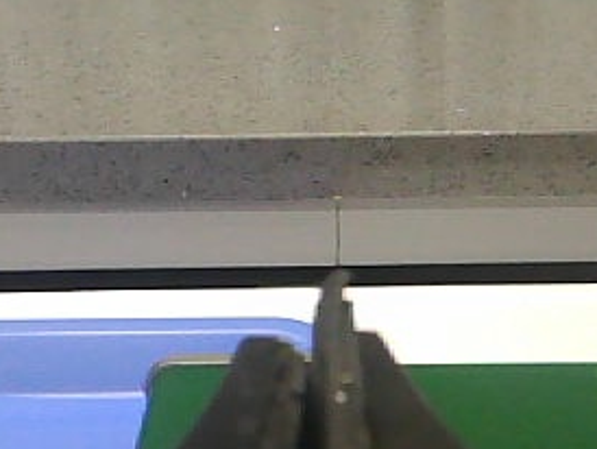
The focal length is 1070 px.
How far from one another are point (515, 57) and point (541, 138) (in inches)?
4.87

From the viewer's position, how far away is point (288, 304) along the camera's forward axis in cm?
60.9

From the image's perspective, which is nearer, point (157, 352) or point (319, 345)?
point (319, 345)

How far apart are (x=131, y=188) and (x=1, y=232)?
3.19 inches

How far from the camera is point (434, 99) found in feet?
2.059

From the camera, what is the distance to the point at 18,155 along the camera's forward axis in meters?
0.586

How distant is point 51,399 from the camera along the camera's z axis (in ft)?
1.733

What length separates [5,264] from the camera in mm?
622

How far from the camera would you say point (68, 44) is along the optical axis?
73.4cm

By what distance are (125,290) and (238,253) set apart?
0.070 meters

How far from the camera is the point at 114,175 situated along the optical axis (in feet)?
1.942

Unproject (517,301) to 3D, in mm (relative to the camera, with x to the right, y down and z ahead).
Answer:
(123, 43, 602)

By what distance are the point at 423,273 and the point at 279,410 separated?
0.528 meters

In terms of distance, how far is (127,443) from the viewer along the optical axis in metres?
0.498

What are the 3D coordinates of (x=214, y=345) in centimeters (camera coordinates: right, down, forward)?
(-4.1, 5.9, 52.5)

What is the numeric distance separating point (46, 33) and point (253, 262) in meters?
0.257

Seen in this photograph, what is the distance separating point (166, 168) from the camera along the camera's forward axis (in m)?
0.590

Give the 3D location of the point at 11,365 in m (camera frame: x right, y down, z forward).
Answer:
(-0.139, 0.068, 0.528)

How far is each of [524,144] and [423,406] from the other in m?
0.498
